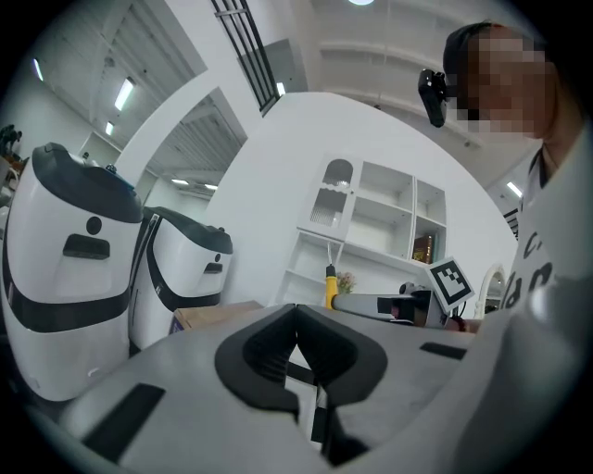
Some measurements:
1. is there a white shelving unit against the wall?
yes, behind the gripper
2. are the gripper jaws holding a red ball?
No, there's no red ball in the jaws.
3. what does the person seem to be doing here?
Looks like someone wearing a head-mounted camera is operating a hand-held gripper, probably to record a manipulation demo.
4. Which would the camera see as farther away: the spot at pixel column 331, row 288 or pixel column 369, row 176? Use a full sentence.
Between the spot at pixel column 331, row 288 and pixel column 369, row 176, the one lying at greater depth is pixel column 369, row 176.
